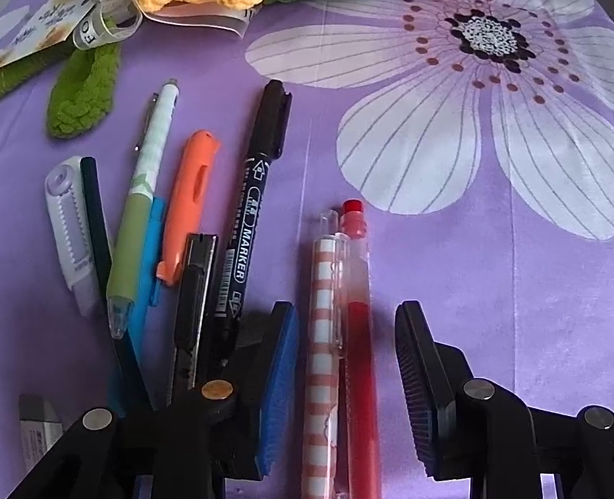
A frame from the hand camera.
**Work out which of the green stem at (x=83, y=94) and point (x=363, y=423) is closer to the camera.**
point (x=363, y=423)

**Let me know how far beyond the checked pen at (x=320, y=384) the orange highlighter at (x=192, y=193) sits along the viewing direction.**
3.2 cm

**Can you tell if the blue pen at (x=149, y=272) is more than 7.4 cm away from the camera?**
yep

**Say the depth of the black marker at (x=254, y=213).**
14.8 cm

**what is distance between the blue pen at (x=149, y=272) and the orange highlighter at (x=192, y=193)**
3.4 cm

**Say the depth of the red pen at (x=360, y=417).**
11.4 cm

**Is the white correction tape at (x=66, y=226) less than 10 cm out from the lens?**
nope

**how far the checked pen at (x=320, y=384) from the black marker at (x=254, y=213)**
6.6 cm

